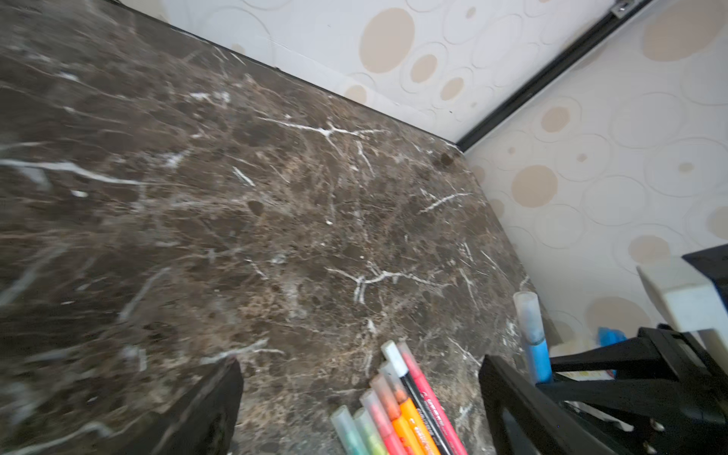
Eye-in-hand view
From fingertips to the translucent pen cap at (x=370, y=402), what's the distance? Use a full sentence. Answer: Measured from the fingertips, the translucent pen cap at (x=370, y=402) is 6.5 inches away.
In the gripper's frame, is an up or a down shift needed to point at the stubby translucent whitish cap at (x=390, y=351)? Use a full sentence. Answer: To aim directly at the stubby translucent whitish cap at (x=390, y=351), the end effector must shift, in its own frame, down.
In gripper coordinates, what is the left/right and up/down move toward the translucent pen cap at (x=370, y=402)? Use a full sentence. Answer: To line the gripper up with the translucent pen cap at (x=370, y=402) in its own frame, it should move 0.3 inches right and 5.8 inches down.
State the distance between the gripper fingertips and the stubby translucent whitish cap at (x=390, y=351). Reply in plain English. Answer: Distance from the fingertips to the stubby translucent whitish cap at (x=390, y=351): 7.2 inches.
